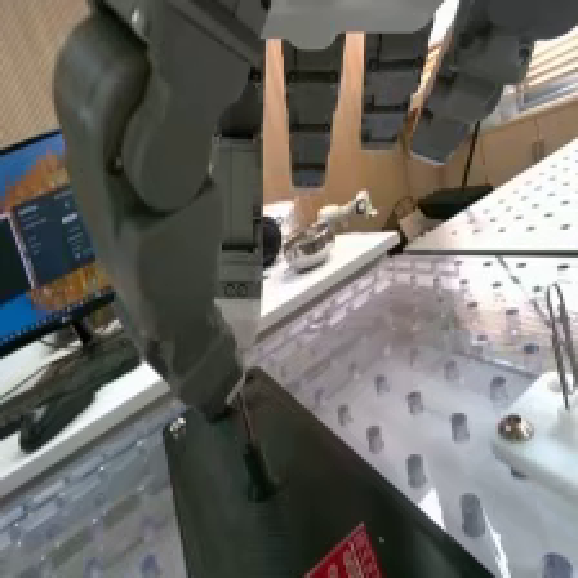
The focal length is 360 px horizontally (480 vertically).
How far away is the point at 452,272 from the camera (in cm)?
27.3

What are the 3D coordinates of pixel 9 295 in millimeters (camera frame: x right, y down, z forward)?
(-634, 13, 783)

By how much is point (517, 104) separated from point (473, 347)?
9.244ft

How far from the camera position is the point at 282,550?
0.116 metres

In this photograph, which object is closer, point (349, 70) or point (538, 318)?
point (538, 318)

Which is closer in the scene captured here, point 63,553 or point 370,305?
point 63,553

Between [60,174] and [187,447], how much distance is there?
822mm

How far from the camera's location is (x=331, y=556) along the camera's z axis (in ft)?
0.265

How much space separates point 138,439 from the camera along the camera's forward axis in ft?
0.795

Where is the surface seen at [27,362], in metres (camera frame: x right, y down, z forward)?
(-0.808, 0.172, 1.065)

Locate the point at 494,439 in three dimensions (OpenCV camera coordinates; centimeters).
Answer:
(7.0, 4.0, 12.2)

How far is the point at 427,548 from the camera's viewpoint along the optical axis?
99 mm

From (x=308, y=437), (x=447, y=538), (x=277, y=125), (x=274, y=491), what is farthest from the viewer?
(x=277, y=125)

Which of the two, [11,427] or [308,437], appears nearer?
[308,437]

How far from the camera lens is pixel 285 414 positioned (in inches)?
7.23

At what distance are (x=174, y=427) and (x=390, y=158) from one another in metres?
3.248

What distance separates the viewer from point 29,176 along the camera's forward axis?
0.796 meters

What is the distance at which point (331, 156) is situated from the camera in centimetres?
286.9

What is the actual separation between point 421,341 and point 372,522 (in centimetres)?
11.3

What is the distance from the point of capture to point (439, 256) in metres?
0.311

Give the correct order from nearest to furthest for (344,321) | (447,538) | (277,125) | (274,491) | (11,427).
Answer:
1. (447,538)
2. (274,491)
3. (344,321)
4. (11,427)
5. (277,125)

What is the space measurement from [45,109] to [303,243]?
230.4cm

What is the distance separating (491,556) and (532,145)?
280.3 cm
